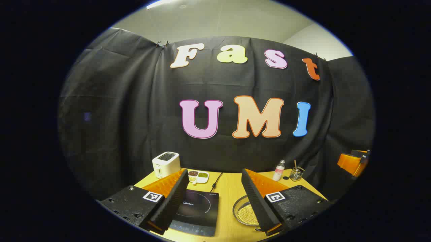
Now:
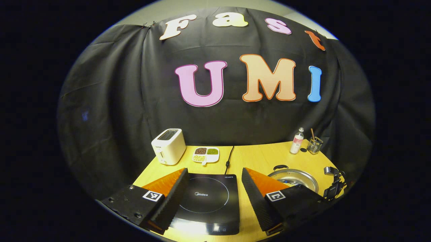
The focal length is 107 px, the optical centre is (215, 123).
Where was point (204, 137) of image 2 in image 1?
[197, 162]
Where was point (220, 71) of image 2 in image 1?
[216, 109]
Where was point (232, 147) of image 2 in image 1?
[220, 173]
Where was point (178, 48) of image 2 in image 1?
[184, 81]
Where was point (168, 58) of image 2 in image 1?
[175, 89]
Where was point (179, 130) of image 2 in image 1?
[176, 154]
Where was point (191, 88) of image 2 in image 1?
[191, 121]
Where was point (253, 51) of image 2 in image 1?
[246, 91]
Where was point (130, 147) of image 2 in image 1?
[131, 160]
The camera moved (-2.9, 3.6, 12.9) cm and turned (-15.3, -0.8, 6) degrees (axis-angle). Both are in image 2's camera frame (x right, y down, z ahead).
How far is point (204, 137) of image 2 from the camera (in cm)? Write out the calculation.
Match in image 1: (197, 162)
Lens distortion: too large to triangulate
Estimated depth ≈ 70.1 cm
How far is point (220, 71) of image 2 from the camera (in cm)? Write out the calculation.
Match in image 1: (216, 109)
Lens distortion: too large to triangulate
Estimated depth ≈ 51.7 cm
